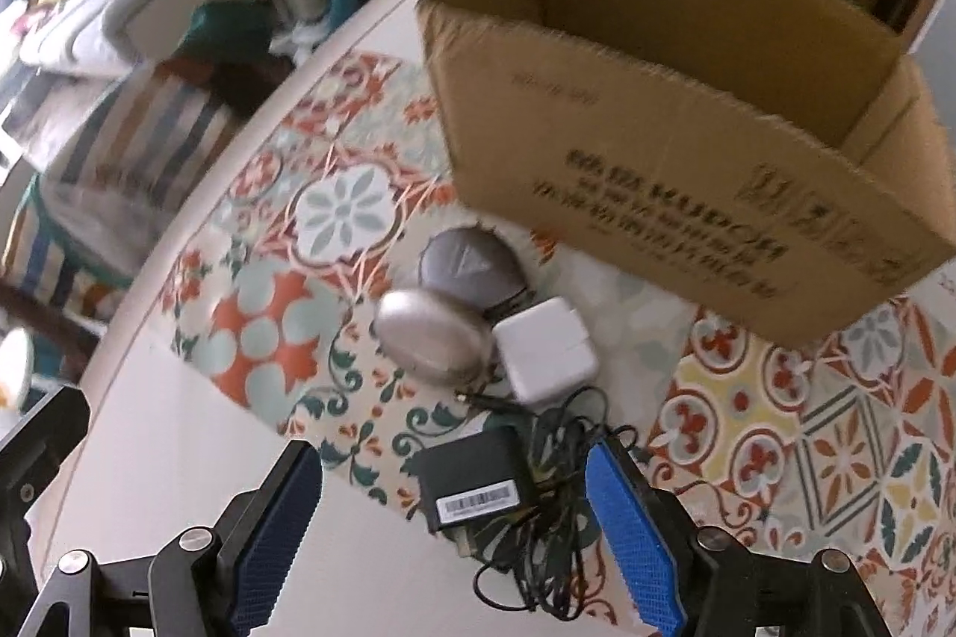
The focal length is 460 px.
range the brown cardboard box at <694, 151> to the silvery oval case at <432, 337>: 0.138 m.
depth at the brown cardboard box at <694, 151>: 0.140 m.
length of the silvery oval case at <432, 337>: 0.060 m.
